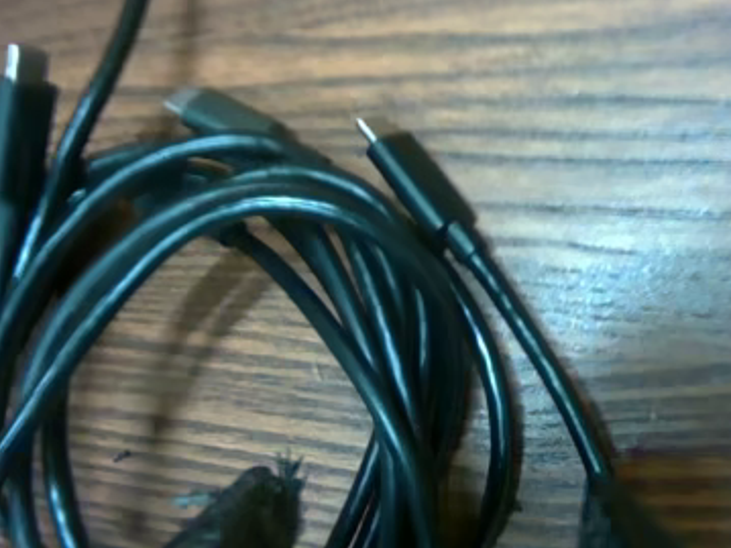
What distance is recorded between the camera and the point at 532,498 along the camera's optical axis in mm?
121

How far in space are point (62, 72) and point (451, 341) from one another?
13.0 cm

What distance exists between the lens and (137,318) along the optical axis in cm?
16.2

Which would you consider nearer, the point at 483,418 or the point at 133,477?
the point at 483,418

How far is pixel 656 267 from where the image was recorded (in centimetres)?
11.7

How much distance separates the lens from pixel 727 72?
0.12 meters

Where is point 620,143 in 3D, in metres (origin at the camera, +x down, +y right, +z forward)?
(-0.025, 0.049, 0.122)

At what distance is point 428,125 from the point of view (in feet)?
0.46

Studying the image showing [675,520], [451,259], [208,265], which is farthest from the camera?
[208,265]

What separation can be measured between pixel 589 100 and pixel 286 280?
7.1cm

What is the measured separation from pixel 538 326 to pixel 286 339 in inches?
2.15

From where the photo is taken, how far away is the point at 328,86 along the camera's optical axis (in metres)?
0.15

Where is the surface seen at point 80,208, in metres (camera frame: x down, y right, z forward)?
(-0.013, -0.058, 0.142)

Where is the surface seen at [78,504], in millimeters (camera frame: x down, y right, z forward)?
(53, -66, 162)

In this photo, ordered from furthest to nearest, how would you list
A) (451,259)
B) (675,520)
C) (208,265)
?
1. (208,265)
2. (451,259)
3. (675,520)

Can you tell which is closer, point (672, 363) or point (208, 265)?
point (672, 363)

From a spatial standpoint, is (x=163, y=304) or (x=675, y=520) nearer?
(x=675, y=520)

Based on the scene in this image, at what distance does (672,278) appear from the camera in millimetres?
116

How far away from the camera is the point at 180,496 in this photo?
15.1 centimetres

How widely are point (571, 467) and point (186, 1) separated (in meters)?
0.14

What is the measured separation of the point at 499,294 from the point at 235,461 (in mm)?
68

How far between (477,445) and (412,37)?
87 mm

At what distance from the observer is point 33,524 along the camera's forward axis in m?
0.14
